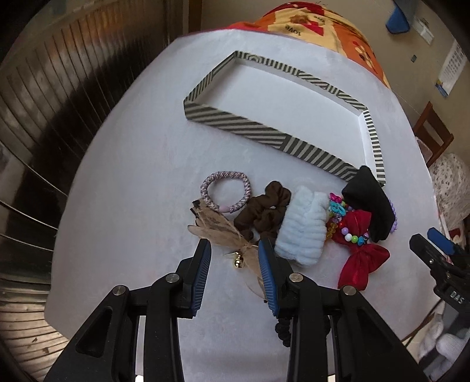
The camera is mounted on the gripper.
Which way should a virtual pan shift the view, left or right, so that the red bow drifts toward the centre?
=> right
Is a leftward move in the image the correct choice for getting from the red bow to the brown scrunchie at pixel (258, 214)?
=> yes
